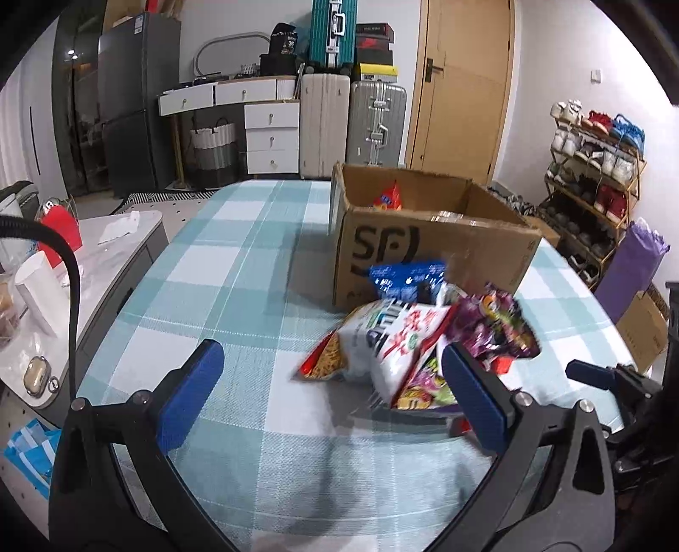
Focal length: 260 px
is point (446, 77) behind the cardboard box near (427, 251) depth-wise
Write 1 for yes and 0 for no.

1

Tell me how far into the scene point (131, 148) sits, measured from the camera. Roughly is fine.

Approx. 1.65 metres.

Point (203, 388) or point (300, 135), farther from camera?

Point (300, 135).

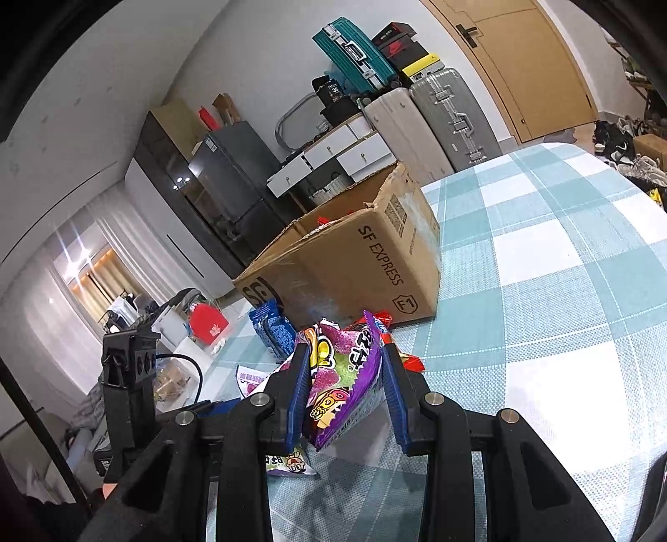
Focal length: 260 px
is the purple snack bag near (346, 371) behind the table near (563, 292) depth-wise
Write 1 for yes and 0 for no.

0

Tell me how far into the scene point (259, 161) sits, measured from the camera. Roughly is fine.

Approx. 2.20 metres.

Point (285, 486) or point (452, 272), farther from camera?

Point (452, 272).

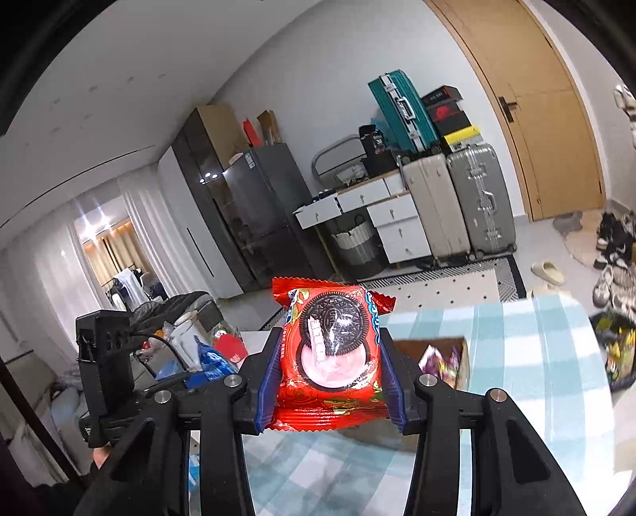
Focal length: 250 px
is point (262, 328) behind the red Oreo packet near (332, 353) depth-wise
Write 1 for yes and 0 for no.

1

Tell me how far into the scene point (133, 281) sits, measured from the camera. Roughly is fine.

Approx. 3.69 metres.

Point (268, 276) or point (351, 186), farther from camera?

Point (268, 276).

